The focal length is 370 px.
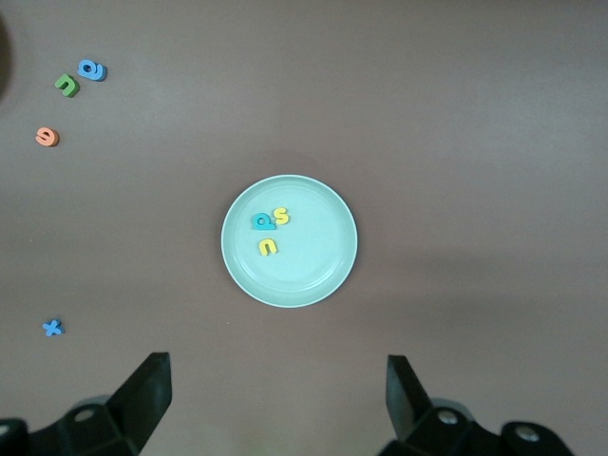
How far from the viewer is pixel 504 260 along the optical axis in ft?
1.86

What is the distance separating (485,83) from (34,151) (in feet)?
2.18

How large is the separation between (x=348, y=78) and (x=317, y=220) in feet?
0.69

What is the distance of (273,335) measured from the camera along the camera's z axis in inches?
23.20

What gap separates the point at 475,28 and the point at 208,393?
0.69m

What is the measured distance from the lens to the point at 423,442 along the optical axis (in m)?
0.09

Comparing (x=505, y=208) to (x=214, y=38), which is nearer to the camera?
(x=214, y=38)

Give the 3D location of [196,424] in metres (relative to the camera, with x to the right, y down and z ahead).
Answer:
(-0.187, 0.330, 0.618)

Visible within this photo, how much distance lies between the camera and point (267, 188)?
1.756ft

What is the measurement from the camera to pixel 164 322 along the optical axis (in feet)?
1.92

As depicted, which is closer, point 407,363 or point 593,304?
point 407,363

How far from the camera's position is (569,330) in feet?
1.93

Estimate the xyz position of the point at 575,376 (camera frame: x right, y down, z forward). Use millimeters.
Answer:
(445, 244, 602)

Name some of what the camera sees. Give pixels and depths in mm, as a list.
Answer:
- green plate (313, 275): 566 mm

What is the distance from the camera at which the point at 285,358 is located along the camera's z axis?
0.60 m

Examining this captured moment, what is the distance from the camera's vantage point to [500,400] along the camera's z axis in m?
0.61

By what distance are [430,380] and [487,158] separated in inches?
14.40

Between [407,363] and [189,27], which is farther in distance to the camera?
[189,27]
